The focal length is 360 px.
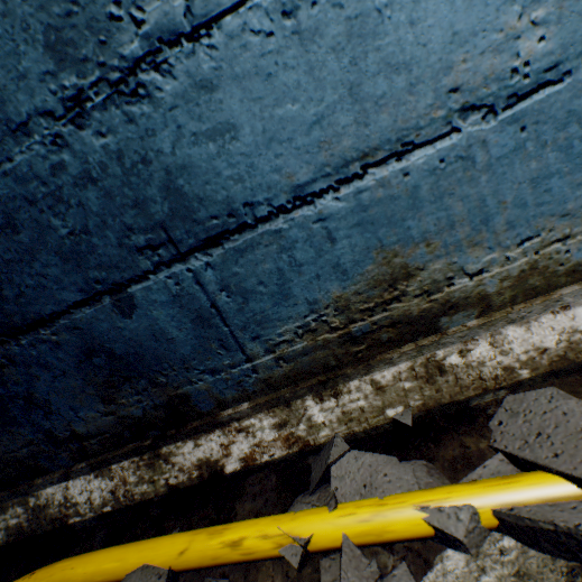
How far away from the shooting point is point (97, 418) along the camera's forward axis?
1.00 m

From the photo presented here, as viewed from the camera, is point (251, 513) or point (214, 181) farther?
point (251, 513)

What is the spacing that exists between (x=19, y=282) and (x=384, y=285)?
82 cm

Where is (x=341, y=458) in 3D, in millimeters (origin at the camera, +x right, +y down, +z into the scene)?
(120, 400, 844)

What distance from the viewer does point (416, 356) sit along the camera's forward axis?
0.90 m

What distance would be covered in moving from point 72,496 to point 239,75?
4.15ft

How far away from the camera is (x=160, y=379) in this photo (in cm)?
94

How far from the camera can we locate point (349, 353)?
917 millimetres

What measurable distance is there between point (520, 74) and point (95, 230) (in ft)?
2.77

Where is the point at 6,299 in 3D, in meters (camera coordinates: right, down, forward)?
(-0.66, 0.02, 0.81)

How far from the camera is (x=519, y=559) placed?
588 mm

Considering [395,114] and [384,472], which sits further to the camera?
[384,472]

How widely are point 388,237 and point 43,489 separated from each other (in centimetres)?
130

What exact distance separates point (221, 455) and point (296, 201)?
73 cm

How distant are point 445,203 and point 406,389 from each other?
1.49 feet

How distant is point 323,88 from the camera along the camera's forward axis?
64cm

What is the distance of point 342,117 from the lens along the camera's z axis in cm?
66

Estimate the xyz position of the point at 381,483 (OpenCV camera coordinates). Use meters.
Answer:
(0.19, 0.41, 0.76)

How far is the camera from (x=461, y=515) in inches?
25.4

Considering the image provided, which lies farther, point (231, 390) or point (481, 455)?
point (231, 390)

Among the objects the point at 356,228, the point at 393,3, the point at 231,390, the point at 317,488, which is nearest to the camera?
the point at 393,3

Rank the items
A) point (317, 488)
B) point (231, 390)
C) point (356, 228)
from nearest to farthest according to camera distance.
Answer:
point (356, 228), point (317, 488), point (231, 390)

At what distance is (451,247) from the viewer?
2.59ft
